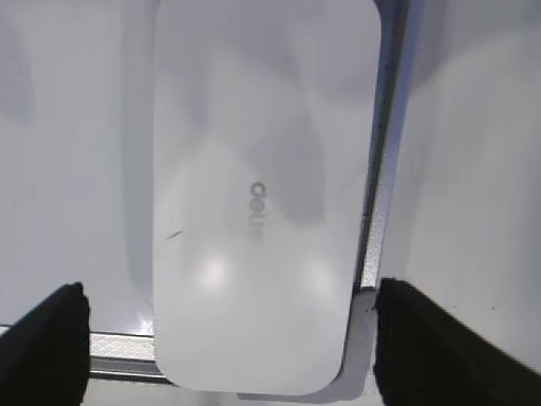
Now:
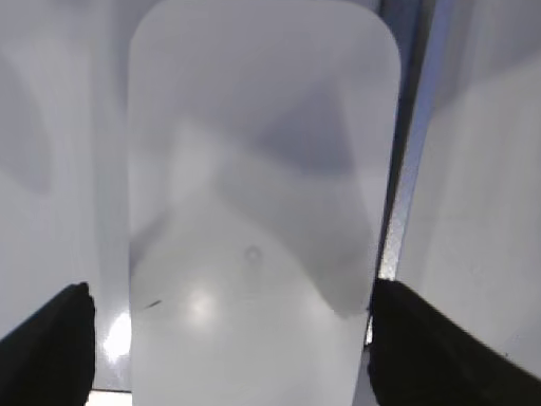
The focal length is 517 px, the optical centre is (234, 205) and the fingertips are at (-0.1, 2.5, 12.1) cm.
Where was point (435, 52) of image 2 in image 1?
[415, 22]
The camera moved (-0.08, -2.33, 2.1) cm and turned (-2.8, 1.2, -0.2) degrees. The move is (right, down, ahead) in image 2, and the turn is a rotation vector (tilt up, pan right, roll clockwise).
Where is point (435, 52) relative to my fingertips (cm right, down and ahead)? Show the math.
In image 1: (415, 22)
Lens distortion: small
Corrected for the turn = (415, 22) rotated by (2.8, -1.2, 0.2) degrees = (407, -5)
Disparity in y = -5 − 52 = -57 px
Pixels from centre = -5 − 205 = -210 px
Depth = (focal length × move down − pixels from centre × move ahead) / disparity = (517 × (-2.33) − (-210) × 2.1) / (-57) = (-1204.61 − (-441)) / (-57) = -763.61 / (-57) = 13.4 cm
Right of the camera = (x − centre x) × depth / focal length = (435 − 234) × 13.4 / 517 = 5.2 cm
Down from the camera = (y − centre y) × depth / focal length = (52 − 205) × 13.4 / 517 = -4.0 cm
From the fingertips = (right, down, depth) − fingertips = (5.2, -4.0, 13.4) − (-0.1, 2.5, 12.1) = (5.3, -6.5, 1.3) cm
Would closing now pinch that exact spot? no
